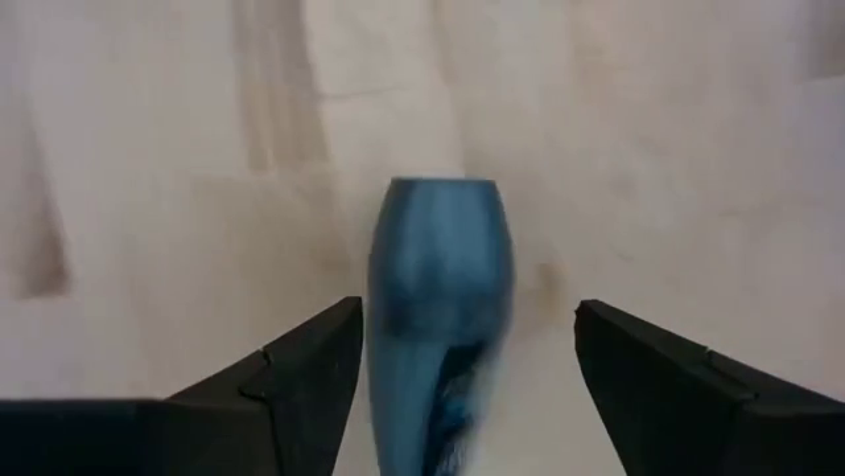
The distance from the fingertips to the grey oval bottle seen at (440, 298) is 8mm.
